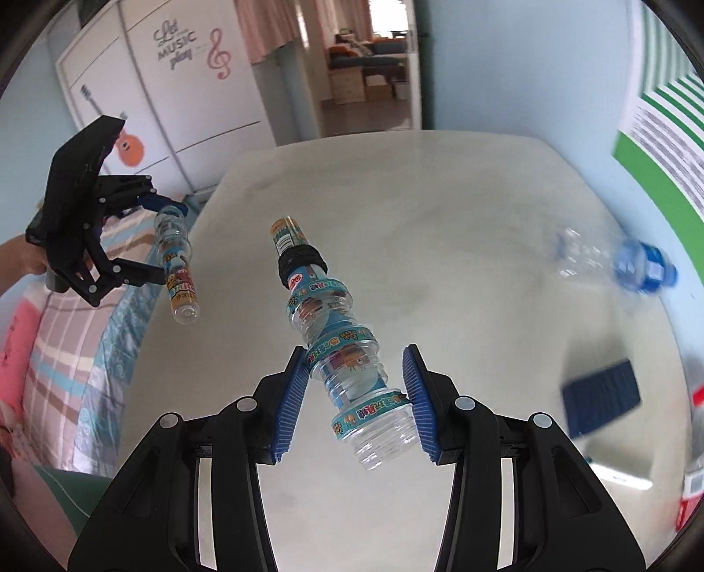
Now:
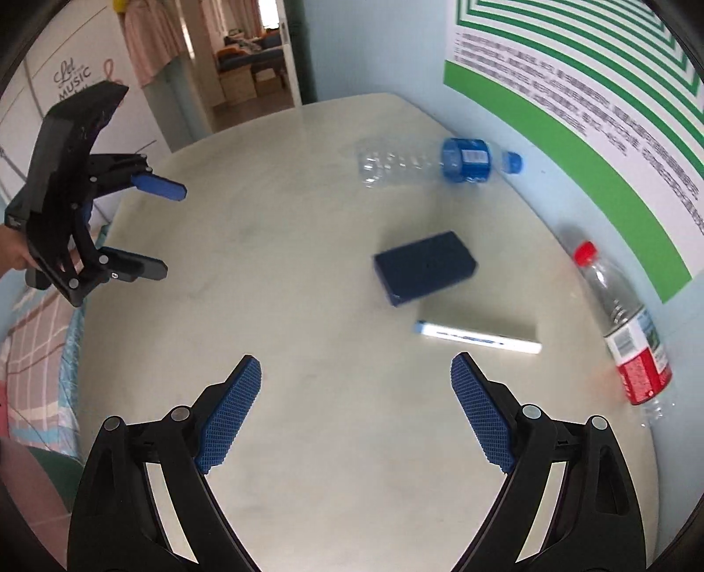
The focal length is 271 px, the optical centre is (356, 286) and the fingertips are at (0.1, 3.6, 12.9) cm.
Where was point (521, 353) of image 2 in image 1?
[635, 489]
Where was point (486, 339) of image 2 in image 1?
[615, 475]
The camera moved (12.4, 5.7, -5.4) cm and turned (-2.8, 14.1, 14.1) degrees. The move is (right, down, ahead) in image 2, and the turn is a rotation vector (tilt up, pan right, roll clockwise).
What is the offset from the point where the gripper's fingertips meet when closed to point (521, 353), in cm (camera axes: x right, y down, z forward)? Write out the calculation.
Match in image 1: (635, 489)
Lens distortion: too large to triangulate
Estimated depth ≈ 20.4 cm
Right of the camera ≈ 14.8 cm
Down from the camera ≈ 6.0 cm
Offset = (right, down, depth) - fingertips = (14.8, 6.0, 20.4) - (0.1, 3.6, 12.9) = (14.7, 2.4, 7.5) cm
Is that point where the fingertips would close? no
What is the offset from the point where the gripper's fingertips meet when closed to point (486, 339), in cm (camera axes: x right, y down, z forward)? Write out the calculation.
Match in image 1: (615, 475)
Lens distortion: too large to triangulate
Estimated depth ≈ 20.9 cm
Right of the camera ≈ 11.1 cm
Down from the camera ≈ 4.6 cm
Offset = (right, down, depth) - fingertips = (11.1, 4.6, 20.9) - (0.1, 3.6, 12.9) = (11.0, 1.0, 8.0) cm
Is that point where the fingertips would close? no
